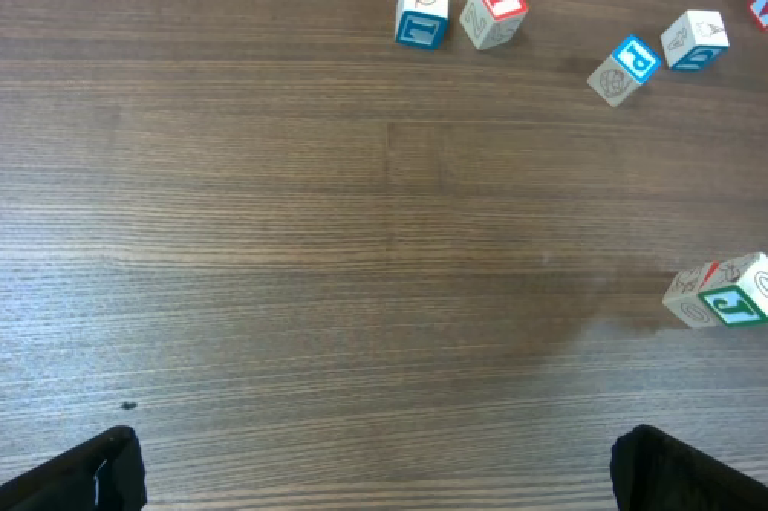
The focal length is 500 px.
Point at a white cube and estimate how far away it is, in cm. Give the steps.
Position in the image: (488, 32)
Endpoints: (462, 25), (519, 25)
Size in pixels = 519 − 462 = 57 px
Real size ≈ 4.0 cm
Depth = focal length × real size / size in pixels = 500 × 4.0 / 57 = 35.1 cm
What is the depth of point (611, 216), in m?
0.344
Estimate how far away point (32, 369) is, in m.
0.254
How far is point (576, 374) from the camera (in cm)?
31.1
